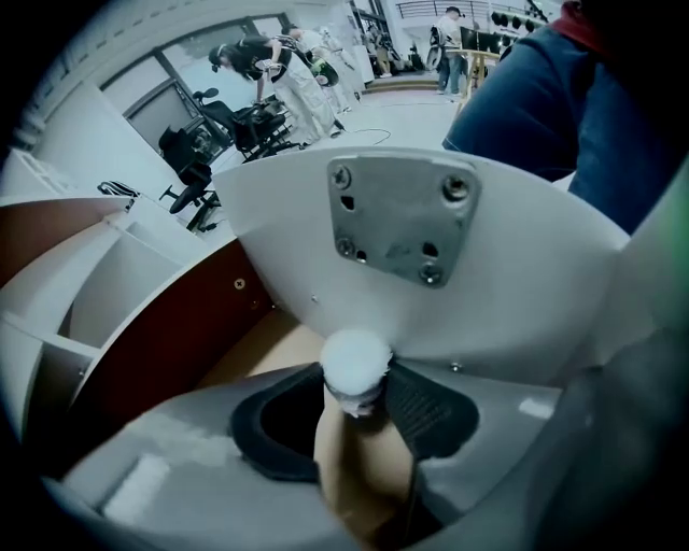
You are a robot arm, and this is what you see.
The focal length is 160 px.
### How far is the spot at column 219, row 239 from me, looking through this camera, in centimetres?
About 121.5 centimetres

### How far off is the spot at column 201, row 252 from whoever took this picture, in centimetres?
About 104.7 centimetres

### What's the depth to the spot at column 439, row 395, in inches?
About 2.1 inches

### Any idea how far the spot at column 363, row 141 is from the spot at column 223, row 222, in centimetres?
About 155.3 centimetres

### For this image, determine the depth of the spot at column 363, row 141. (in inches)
About 48.2 inches

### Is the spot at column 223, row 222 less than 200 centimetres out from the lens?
Yes

